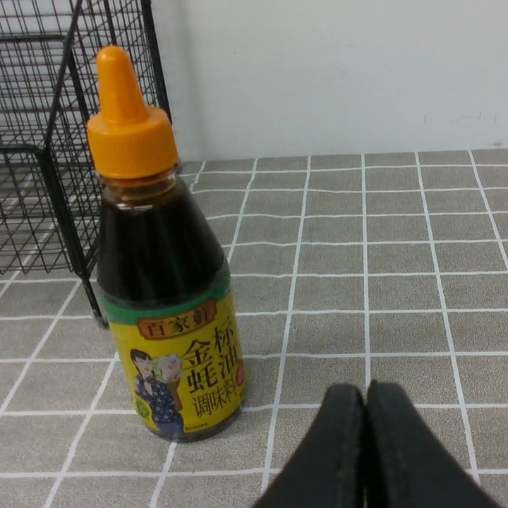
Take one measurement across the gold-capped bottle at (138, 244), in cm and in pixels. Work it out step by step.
Real size ≈ 4.8 cm
Endpoints: (98, 252), (212, 232)
Size in the image = √((212 − 98)² + (252 − 232)²) = 116 px
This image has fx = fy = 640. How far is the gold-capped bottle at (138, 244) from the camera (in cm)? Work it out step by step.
Depth = focal length × real size / size in the image = 640 × 4.8 / 116 = 26.5 cm
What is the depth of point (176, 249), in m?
0.267
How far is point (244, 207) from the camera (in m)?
0.522
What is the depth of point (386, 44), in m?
0.543
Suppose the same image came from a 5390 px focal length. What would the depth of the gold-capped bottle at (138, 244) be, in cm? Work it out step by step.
Depth = focal length × real size / size in the image = 5390 × 4.8 / 116 = 223.0 cm
